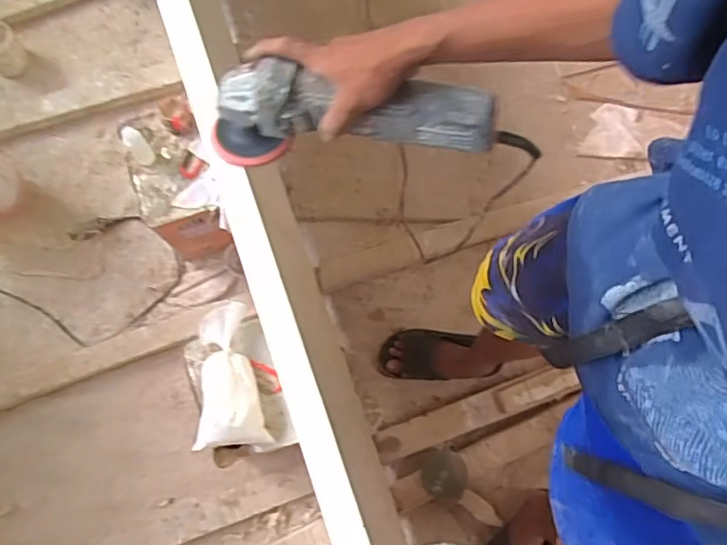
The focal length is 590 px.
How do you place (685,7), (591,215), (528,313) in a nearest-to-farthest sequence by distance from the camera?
(685,7)
(591,215)
(528,313)

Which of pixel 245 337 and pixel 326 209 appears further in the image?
pixel 326 209

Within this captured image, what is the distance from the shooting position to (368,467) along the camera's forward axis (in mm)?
1258

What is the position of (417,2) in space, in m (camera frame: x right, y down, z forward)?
(0.149, -0.750, 1.653)

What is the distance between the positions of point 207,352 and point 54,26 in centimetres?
106.3

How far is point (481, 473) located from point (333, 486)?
2.499ft

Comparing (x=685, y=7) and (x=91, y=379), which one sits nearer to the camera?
(x=685, y=7)

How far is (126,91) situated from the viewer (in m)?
1.413

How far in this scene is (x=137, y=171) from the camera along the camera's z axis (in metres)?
1.138

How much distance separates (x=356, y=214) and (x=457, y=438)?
56.5 cm

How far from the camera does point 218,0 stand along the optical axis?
4.946ft

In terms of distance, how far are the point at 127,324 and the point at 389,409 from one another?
61.7cm

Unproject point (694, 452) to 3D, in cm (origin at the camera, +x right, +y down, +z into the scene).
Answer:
(24.3, 13.3, 45.1)

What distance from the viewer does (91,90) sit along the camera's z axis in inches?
56.02

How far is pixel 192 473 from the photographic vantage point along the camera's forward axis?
1249mm

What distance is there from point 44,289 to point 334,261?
682mm

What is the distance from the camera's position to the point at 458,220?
142.8cm

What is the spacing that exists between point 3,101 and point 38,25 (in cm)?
22.5

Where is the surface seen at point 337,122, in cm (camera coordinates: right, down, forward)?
(-2.4, -13.7, 54.1)

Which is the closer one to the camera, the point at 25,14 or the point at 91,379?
the point at 91,379

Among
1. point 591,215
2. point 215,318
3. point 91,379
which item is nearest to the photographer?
point 591,215

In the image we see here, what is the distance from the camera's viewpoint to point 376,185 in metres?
1.433

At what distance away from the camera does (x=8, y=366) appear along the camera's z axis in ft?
4.115
